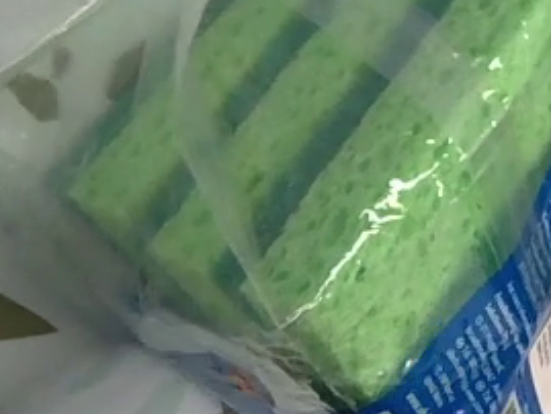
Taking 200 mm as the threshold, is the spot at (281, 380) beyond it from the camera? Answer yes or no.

No.

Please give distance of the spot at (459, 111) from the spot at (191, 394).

Roughly 97 mm.

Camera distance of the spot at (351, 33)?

Roughly 132 mm.

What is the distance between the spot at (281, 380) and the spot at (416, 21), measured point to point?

Roughly 60 mm.

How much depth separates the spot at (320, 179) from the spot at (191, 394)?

Roughly 65 mm.

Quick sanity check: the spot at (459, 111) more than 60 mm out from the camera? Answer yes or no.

Yes.

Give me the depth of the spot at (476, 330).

Roughly 134 mm.

